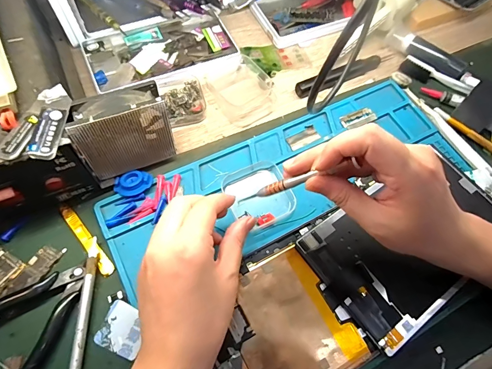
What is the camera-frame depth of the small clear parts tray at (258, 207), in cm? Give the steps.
Opposite edges: (232, 215), (292, 191)
Physical size parallel to the image plane ≈ 6.6 cm
Size in pixels = √((292 − 232)² + (215 − 191)²) = 65 px
Focal length ≈ 330 px
Distance from the camera = focal length × physical size / size in pixels = 330 × 6.6 / 65 = 33.5 cm
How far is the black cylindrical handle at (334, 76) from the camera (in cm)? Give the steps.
Opposite edges: (295, 92), (381, 59)
Physical size parallel to the image plane ≈ 11.4 cm
Size in pixels = √((381 − 295)² + (92 − 59)²) = 92 px
Distance from the camera = focal length × physical size / size in pixels = 330 × 11.4 / 92 = 40.9 cm
